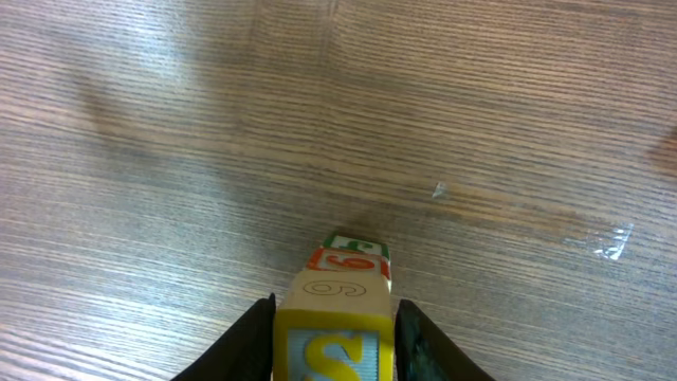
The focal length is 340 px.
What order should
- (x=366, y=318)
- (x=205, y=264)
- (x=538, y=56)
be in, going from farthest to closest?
1. (x=205, y=264)
2. (x=538, y=56)
3. (x=366, y=318)

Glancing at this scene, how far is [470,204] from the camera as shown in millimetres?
165

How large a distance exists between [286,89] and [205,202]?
7.2cm

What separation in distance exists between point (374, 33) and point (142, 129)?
0.129m

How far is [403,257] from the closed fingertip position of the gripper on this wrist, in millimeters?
83

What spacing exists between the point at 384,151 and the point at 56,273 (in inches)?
7.70

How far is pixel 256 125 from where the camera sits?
0.568 ft

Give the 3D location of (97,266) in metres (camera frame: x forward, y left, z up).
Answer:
(0.190, 0.133, -0.043)

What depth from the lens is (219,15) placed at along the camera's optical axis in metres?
0.171

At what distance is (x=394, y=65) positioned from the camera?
164 millimetres

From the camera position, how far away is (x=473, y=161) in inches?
6.43

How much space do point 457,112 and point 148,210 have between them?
16.7 centimetres

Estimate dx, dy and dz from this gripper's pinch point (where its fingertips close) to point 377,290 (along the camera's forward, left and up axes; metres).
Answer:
(0.003, -0.012, 0.006)

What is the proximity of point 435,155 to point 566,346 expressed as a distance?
0.113 m

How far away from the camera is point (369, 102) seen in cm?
16.6

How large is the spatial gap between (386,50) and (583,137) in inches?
3.92

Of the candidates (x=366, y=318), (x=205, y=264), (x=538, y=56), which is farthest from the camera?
(x=205, y=264)

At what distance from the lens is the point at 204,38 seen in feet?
0.566

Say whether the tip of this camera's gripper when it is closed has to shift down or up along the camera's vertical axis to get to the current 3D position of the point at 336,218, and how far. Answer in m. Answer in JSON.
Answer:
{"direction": "up", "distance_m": 0.020}

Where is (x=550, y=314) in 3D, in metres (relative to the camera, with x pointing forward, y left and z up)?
(0.165, -0.105, -0.061)

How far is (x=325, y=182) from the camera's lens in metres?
0.172

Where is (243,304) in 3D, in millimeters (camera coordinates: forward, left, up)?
(182, 49, -61)

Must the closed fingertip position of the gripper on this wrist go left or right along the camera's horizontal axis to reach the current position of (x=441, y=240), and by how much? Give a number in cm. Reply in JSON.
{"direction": "right", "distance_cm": 5.2}

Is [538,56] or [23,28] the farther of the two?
[23,28]

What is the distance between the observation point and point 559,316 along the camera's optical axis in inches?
6.49

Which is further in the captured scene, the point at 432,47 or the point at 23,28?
the point at 23,28

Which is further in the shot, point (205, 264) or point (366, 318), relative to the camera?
point (205, 264)
